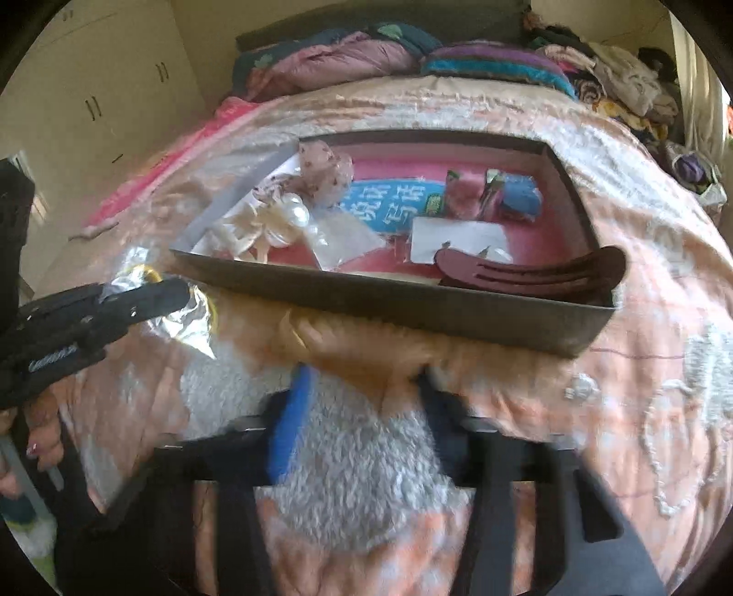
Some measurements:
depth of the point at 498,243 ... 162 millimeters.
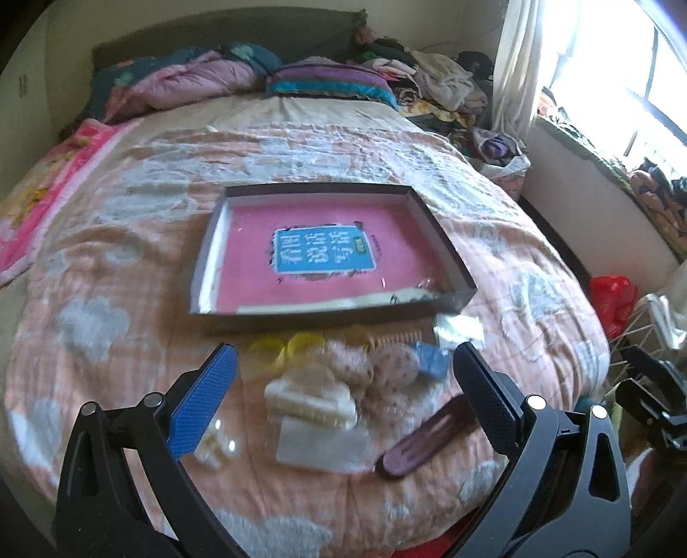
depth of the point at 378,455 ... 191 millimeters.
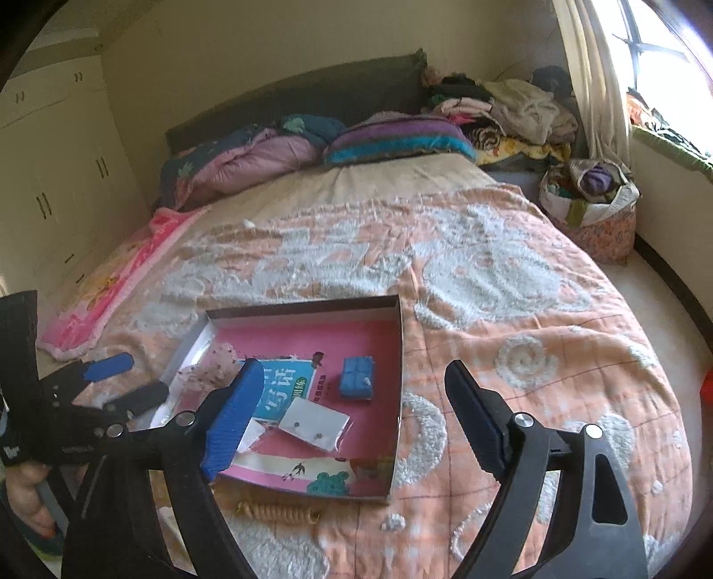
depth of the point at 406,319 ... 335 millimeters.
